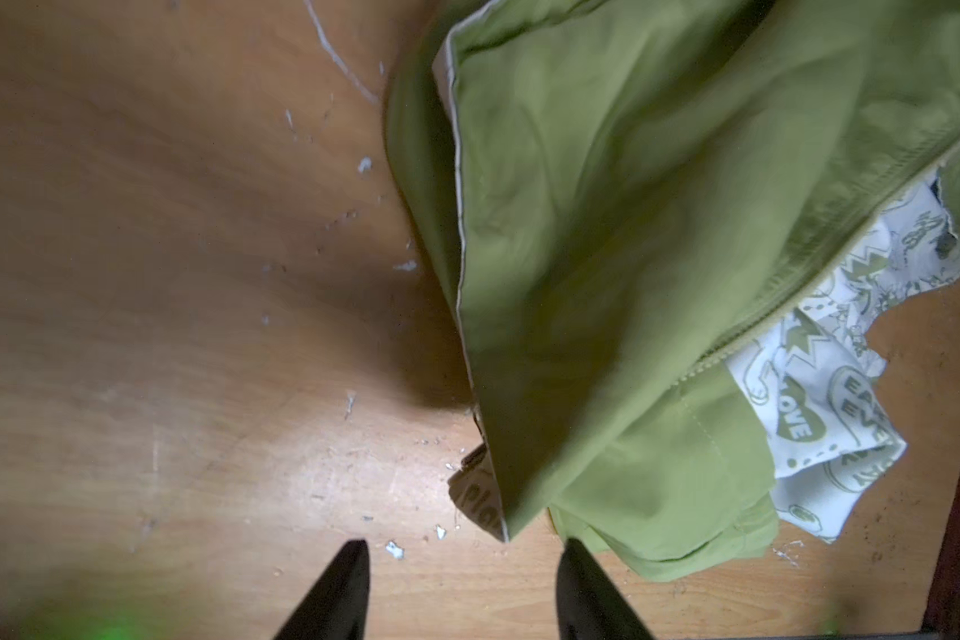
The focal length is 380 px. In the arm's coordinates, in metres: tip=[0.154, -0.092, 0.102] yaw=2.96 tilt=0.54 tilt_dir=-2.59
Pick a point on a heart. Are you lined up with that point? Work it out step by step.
Heart: pixel (792, 420)
Where the gripper would land: (368, 433)
Error right in the image ≈ 0.178 m
Error up in the image ≈ 0.008 m
Image right, in the arm's axes = (cos(yaw), sin(yaw)) = (cos(2.96), sin(2.96)) = (-0.984, 0.181)
Image up, in the arm's axes = (-sin(yaw), cos(yaw)) = (-0.181, -0.984)
Move = error right * image right + error up * image up = 0.178 * (-0.984, 0.181) + 0.008 * (-0.181, -0.984) = (-0.177, 0.024) m
New position = tip + move = (0.154, -0.092) + (-0.177, 0.024) = (-0.023, -0.068) m
Length of the move = sqrt((-0.177)^2 + 0.024^2) = 0.179 m
Lined up (within 0.02 m)? 0.179 >= 0.02, so no
